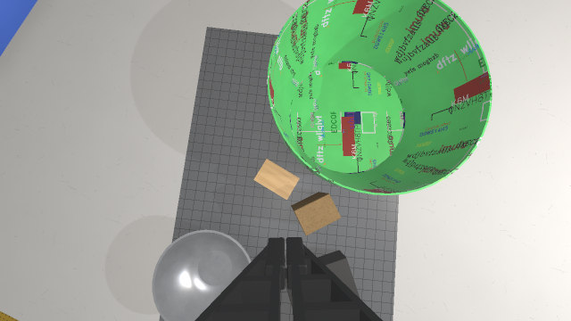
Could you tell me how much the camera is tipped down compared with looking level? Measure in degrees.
83 deg
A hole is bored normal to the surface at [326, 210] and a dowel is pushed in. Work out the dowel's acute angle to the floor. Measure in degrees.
90 deg
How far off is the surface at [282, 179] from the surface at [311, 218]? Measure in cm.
7.1 centimetres
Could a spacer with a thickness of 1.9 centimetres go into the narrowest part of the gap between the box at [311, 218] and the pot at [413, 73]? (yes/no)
no
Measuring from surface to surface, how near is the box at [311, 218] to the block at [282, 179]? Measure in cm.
1.4 centimetres
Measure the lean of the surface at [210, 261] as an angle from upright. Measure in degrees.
90 deg
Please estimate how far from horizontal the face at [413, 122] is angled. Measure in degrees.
67 deg
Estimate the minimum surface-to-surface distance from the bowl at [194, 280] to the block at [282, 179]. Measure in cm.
8.0 centimetres
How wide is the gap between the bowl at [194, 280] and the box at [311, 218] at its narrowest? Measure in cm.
7.9 centimetres
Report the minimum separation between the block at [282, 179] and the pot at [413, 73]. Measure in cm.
2.1 centimetres
